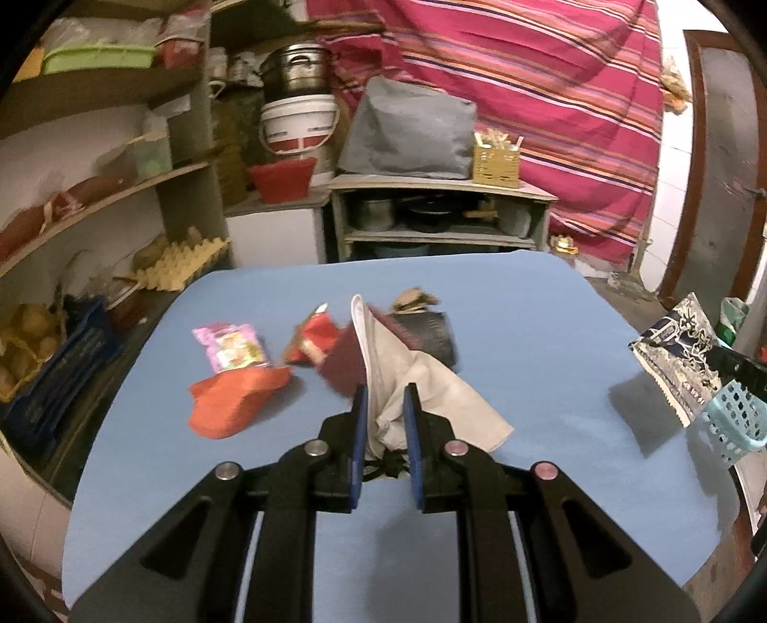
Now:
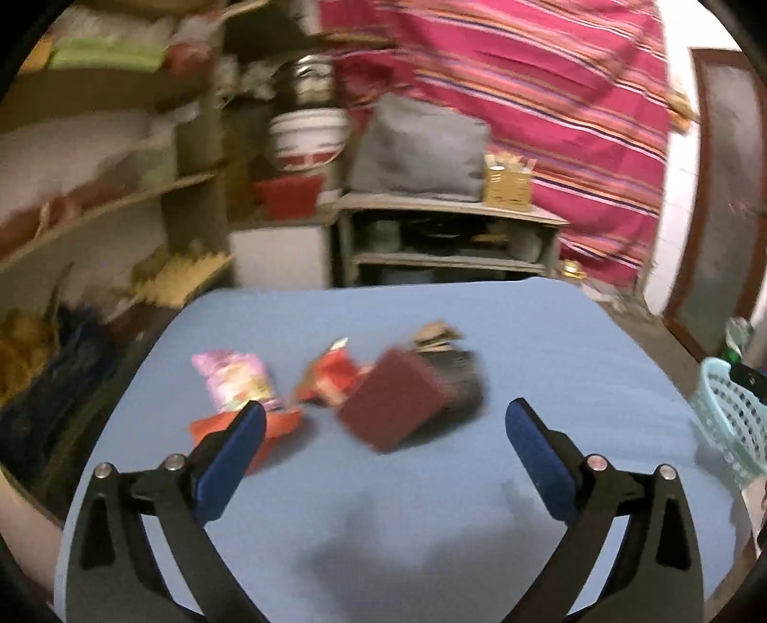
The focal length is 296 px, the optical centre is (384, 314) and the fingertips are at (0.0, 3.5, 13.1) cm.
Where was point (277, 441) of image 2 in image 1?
[267, 397]
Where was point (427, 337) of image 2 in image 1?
[405, 302]
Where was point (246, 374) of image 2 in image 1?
[240, 342]
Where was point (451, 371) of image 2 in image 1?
[424, 331]
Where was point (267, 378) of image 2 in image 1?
[259, 344]
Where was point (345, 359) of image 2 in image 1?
[326, 322]
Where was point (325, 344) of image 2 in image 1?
[310, 310]
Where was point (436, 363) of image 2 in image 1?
[409, 324]
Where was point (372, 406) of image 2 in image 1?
[349, 363]
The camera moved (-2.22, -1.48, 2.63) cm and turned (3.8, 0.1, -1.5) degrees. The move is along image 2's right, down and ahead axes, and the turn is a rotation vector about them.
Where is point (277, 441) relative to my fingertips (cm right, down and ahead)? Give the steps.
Same point in image 1: (267, 397)
Lens distortion: too large to triangulate
Estimated depth ~ 22.9 cm
Right of the camera ~ -9.4 cm
Down from the camera ~ 11.1 cm
From the fingertips = (right, down, depth) - fingertips = (-9.4, 11.1, 22.9) - (0.0, 3.5, 13.1) = (-9.4, 7.6, 9.8) cm
Would the fingertips close on that exact spot? no
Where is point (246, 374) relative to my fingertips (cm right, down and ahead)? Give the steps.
Same point in image 1: (240, 342)
Lens distortion: too large to triangulate
Estimated depth ~ 26.7 cm
Right of the camera ~ -13.7 cm
Down from the camera ~ 6.0 cm
From the fingertips = (right, down, depth) - fingertips = (-13.7, 6.0, 26.7) - (0.0, 3.5, 13.1) = (-13.7, 2.5, 13.6) cm
Would the fingertips close on that exact spot? no
